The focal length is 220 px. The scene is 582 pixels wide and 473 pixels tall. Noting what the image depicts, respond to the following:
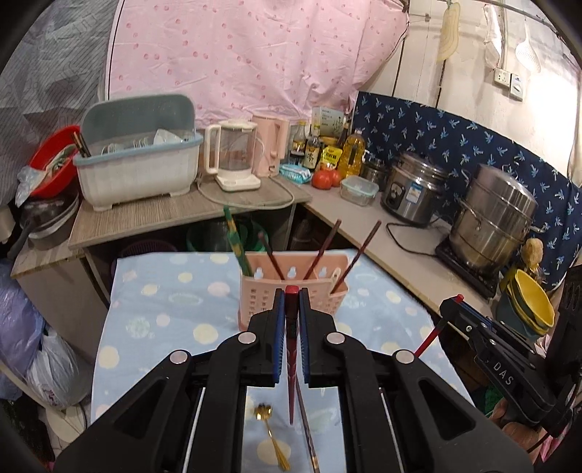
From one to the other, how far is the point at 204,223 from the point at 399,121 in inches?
42.23

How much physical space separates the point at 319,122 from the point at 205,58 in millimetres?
703

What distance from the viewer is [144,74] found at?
1.649 feet

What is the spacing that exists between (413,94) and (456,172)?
1.704 feet

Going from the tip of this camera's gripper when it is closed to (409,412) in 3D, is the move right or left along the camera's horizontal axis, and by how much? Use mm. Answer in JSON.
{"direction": "right", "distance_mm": 33}

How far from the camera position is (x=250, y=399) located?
0.276 meters

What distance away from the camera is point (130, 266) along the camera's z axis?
0.446 meters

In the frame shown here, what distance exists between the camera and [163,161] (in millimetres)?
522

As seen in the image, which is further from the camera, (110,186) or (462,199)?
(462,199)

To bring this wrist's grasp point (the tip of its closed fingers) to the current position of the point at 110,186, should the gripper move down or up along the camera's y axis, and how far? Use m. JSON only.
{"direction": "up", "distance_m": 0.172}

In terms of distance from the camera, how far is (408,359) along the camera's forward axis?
0.193ft

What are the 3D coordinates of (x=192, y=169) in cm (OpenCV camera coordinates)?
(-30.1, -20.4, 61.6)

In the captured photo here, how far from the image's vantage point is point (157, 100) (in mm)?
524

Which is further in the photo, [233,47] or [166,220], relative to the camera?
[233,47]

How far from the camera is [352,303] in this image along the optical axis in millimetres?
489

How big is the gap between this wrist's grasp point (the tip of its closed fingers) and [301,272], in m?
0.266

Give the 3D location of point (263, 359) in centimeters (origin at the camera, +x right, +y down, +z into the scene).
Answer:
(-1.0, 4.3, 7.0)

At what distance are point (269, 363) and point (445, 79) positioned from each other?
1.373 metres

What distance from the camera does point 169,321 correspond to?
0.358m

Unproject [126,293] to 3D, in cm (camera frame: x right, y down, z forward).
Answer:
(-35.7, 12.4, 37.6)

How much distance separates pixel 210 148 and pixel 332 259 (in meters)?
0.557

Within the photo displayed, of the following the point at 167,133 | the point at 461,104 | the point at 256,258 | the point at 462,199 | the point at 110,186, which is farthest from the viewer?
the point at 461,104

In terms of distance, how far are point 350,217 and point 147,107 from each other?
2.665 feet

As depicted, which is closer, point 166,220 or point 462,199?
point 166,220

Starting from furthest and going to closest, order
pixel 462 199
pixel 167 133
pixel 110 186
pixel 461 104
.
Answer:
pixel 461 104 → pixel 167 133 → pixel 462 199 → pixel 110 186

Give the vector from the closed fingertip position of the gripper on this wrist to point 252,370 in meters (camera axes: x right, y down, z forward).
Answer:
(-0.013, 0.010, -0.066)

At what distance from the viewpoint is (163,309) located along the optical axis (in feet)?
1.235
